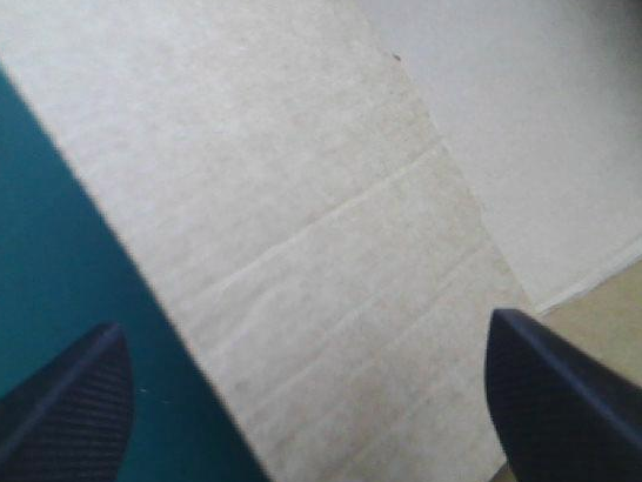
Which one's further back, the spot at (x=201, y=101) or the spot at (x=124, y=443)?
the spot at (x=201, y=101)
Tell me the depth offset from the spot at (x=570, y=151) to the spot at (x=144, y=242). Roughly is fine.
-115 mm
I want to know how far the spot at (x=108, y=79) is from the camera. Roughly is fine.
138 mm
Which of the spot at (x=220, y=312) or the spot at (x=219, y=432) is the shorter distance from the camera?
the spot at (x=220, y=312)
